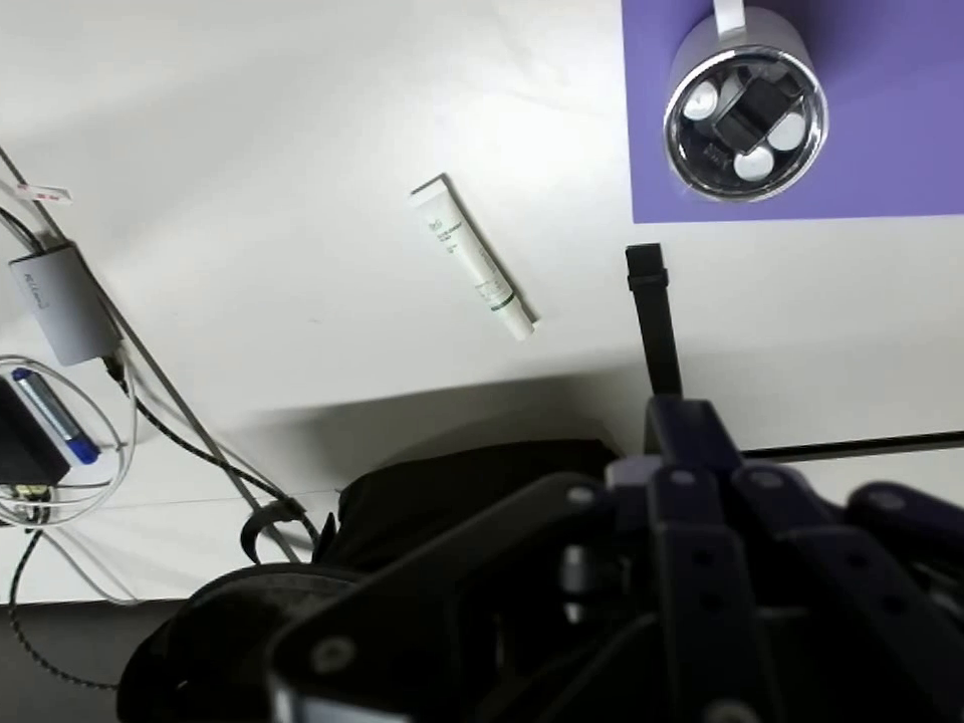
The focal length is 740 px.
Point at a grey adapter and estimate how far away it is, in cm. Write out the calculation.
Location: (64, 305)
Edges: (41, 254), (96, 358)
Span in pixels = √((96 − 41)² + (358 − 254)²) = 118 px
True span ≈ 10.1 cm
Distance = focal length × true span ÷ span in pixels = 740 × 10.1 ÷ 118 = 63.3 cm
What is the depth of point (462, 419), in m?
0.702
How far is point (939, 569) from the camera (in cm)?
11.1
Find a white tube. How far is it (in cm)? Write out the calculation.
Location: (472, 250)
Edges: (424, 185), (520, 339)
Span in pixels = √((520 − 424)² + (339 − 185)²) = 181 px
True span ≈ 14.3 cm
Distance = focal length × true span ÷ span in pixels = 740 × 14.3 ÷ 181 = 58.5 cm
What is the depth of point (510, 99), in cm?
50.7
